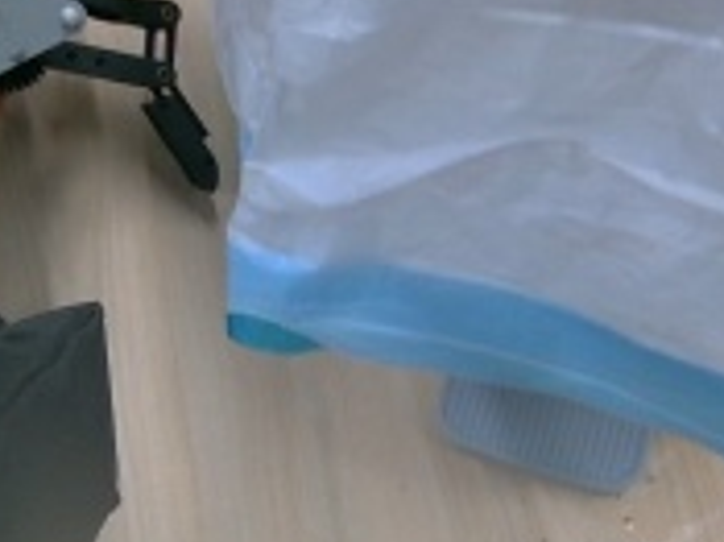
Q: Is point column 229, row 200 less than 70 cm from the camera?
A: Yep.
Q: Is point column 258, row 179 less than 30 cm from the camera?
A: Yep.
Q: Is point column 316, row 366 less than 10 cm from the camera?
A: Nope.
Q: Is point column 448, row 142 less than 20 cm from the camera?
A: Yep.
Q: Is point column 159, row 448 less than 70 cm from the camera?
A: Yep.
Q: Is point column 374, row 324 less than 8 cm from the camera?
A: Nope.
